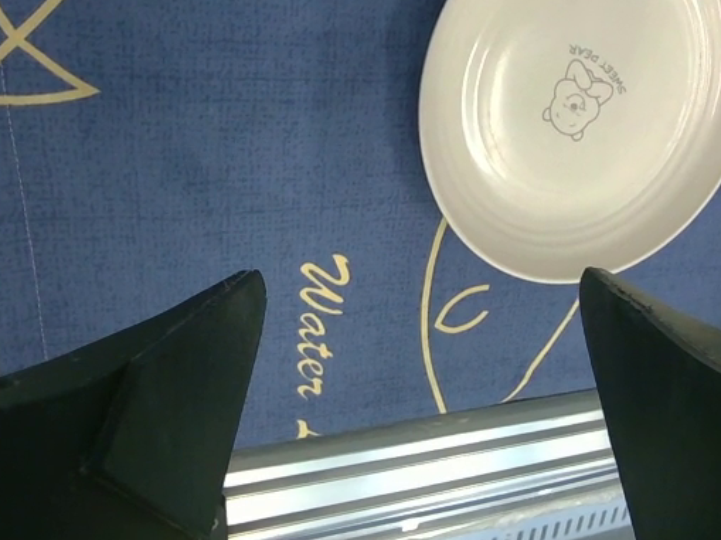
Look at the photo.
[INFO] side shift to align with the round cream plate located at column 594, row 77: 0.09 m to the right.
[INFO] left or right from the gripper to the woven blue cloth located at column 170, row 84: Left.
